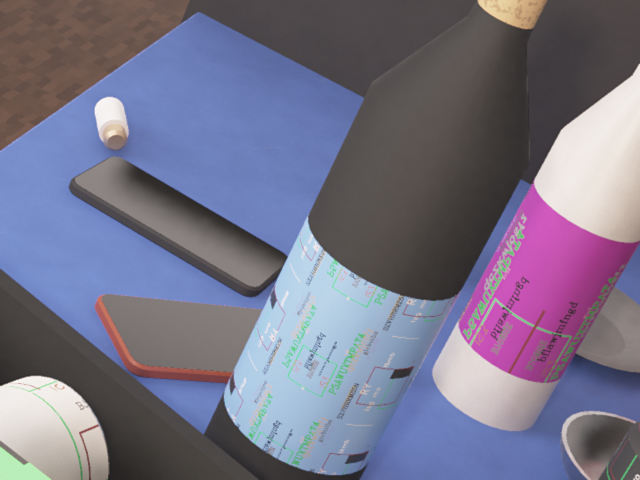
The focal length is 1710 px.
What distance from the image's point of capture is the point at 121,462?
2.732ft

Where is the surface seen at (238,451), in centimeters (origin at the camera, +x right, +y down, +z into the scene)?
(-4.3, 11.2, 90.1)

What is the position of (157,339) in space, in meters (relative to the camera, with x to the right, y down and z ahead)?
(-0.095, 0.058, 1.004)

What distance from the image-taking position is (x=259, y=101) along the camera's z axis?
1.394 metres

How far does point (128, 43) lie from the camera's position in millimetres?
2995

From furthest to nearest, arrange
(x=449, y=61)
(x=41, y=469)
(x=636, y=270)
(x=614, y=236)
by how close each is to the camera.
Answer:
1. (x=636, y=270)
2. (x=614, y=236)
3. (x=449, y=61)
4. (x=41, y=469)

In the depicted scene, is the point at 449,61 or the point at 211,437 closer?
the point at 449,61

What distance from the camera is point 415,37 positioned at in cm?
146.7

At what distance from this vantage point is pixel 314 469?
0.893 metres

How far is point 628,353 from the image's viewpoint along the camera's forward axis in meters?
1.259

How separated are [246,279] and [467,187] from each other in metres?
0.320

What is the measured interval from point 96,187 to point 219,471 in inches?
14.80

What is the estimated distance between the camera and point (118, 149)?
120.2cm

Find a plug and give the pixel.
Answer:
[112, 123]

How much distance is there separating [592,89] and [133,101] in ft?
1.315

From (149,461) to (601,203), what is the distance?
0.346 m

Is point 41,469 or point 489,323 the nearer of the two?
point 41,469

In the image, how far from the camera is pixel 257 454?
89.5 centimetres
